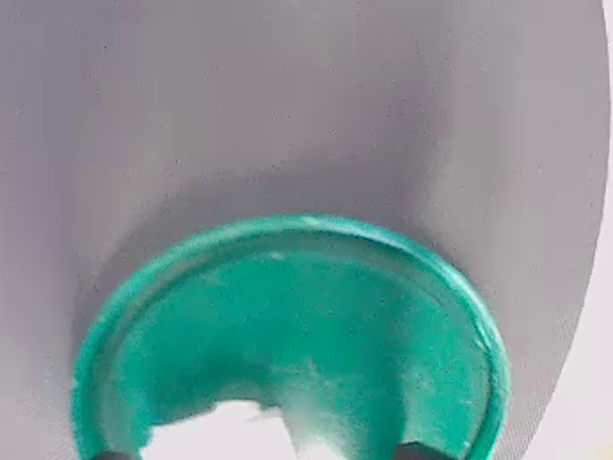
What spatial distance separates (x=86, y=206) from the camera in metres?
0.083

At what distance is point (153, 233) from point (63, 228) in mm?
18

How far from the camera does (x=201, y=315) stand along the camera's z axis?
84 millimetres

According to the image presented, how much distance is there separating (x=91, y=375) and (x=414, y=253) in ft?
0.205

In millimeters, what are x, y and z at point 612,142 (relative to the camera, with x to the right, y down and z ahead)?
(77, -20, 96)

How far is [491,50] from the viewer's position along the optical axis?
0.090 meters

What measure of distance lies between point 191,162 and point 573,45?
0.091 m

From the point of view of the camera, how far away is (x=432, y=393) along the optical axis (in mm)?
89

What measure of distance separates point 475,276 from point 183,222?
0.055 m

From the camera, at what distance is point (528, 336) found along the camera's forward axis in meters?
0.095

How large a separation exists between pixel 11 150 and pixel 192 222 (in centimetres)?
4.0

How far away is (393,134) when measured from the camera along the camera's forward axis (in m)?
0.089

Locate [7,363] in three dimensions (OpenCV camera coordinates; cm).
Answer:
(-6.1, 2.9, 8.2)

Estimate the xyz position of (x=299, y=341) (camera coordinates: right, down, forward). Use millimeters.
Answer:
(-1, 19, 86)

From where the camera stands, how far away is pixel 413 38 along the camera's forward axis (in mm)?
88

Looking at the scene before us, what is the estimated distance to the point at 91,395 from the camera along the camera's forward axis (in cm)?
8.3

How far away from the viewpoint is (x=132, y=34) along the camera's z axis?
0.082 m

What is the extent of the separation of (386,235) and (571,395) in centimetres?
7.2
